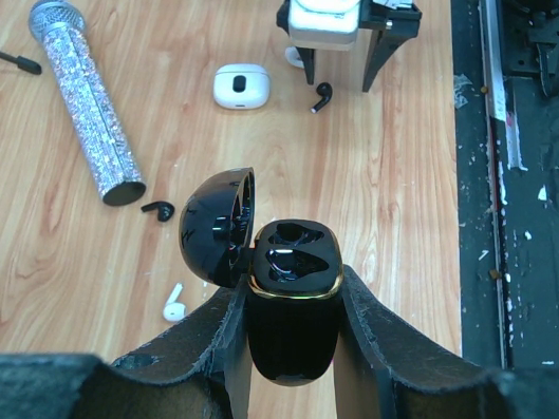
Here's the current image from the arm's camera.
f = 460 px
[request] By how much should the gripper move forward to bring its tips level with the white earbud at pixel (171, 309) in m? Answer in a sentence.
[reply] Measured along the approach axis, the fingertips are short of the white earbud at pixel (171, 309) by 0.094 m.
[request] Check the distance from my fingertips to the black earbud at pixel (323, 89). Use m. Answer in a sentence.
[reply] The distance from the fingertips to the black earbud at pixel (323, 89) is 0.333 m.
[request] Which way must you shift to be aligned with the white earbud at pixel (171, 309): left or right? Answer in a sentence.
[reply] The lateral correction needed for the white earbud at pixel (171, 309) is to the left.
